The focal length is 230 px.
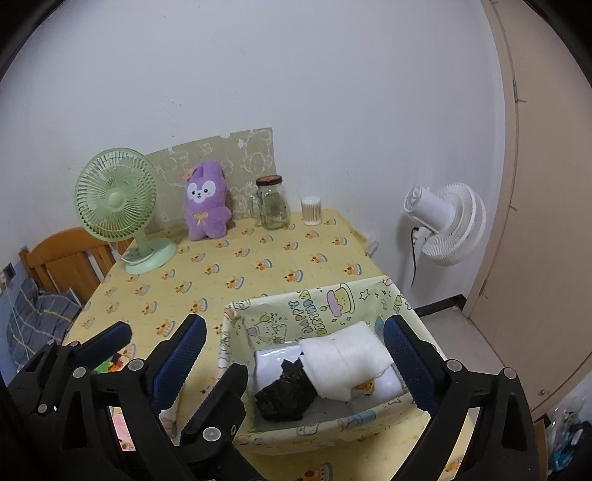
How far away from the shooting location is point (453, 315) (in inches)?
43.89

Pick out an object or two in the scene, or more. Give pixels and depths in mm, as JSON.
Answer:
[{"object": "black cloth", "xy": [285, 396], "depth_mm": 197}, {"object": "rolled white cloth", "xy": [344, 361], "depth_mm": 205}, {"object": "fabric bin", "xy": [237, 333], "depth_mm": 231}, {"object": "white fan", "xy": [448, 222], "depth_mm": 584}]

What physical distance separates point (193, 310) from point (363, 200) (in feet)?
2.048

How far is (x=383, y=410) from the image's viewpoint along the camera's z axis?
0.126 metres

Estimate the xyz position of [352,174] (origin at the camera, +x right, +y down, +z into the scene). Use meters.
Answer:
(0.189, -0.258, 0.691)

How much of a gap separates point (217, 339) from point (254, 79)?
65.7 cm

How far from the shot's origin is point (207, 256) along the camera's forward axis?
537mm

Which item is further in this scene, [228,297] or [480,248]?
[480,248]

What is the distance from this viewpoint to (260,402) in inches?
7.87

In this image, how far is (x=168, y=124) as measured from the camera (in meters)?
0.529

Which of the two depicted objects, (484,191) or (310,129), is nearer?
(310,129)

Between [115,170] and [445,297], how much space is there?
1.520 m

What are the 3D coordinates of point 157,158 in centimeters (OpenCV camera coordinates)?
(-42.6, -29.7, 57.5)

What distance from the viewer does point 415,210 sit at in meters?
0.595

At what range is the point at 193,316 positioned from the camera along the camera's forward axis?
0.340 ft

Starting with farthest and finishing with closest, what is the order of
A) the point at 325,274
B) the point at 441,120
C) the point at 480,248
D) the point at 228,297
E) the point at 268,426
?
the point at 480,248 → the point at 441,120 → the point at 325,274 → the point at 228,297 → the point at 268,426

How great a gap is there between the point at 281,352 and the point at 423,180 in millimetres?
785

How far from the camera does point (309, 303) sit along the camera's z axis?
9.96 inches
